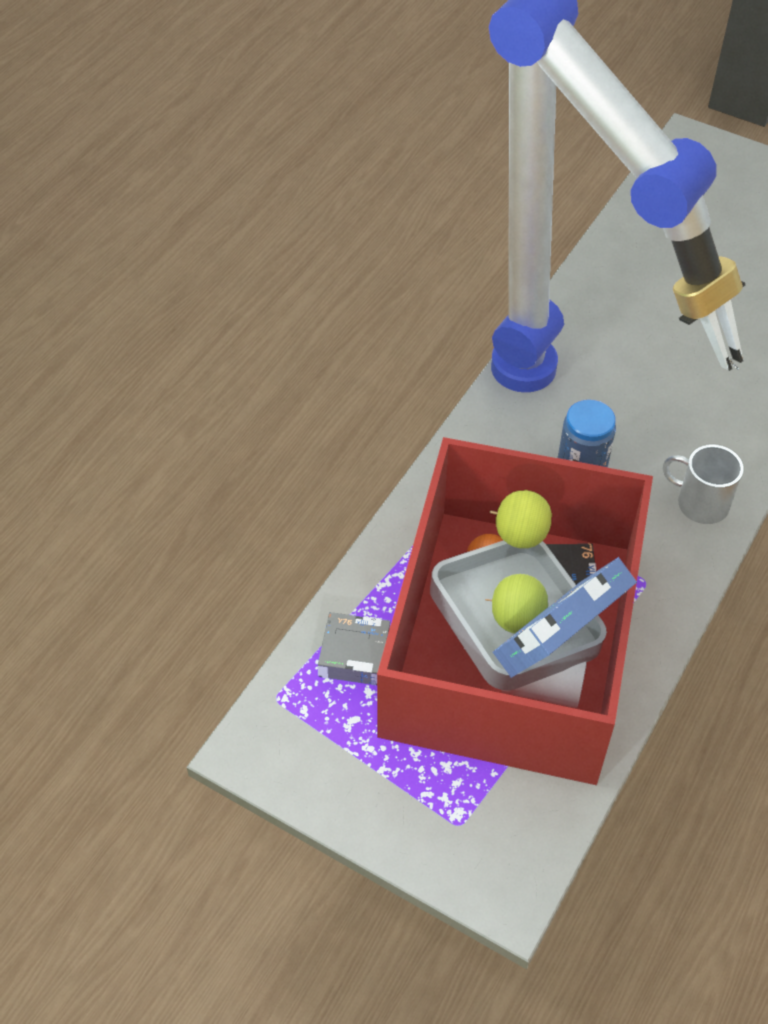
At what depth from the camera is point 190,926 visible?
2.324 meters

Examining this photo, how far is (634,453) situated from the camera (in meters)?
2.157

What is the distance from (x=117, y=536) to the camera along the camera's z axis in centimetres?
281.3

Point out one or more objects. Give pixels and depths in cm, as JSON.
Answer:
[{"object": "box", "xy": [352, 648], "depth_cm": 189.8}]

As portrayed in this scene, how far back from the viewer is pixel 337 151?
3556mm

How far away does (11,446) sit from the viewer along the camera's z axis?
2955 millimetres

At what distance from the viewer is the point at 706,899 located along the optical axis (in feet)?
7.733

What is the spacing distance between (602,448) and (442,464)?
0.890 ft

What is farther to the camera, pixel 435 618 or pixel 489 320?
pixel 489 320

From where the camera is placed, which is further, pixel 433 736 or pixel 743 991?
pixel 743 991

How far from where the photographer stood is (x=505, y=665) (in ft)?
5.706

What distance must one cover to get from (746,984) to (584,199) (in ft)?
6.447

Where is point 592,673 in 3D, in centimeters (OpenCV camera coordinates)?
(29.1, 22.6, 191.3)

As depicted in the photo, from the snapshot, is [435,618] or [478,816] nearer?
[478,816]

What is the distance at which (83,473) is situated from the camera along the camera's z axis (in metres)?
2.912

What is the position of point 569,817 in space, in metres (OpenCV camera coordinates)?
(0.242, 0.399, 1.787)

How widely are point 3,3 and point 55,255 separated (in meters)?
1.098

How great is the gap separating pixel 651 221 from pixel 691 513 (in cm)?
47.3
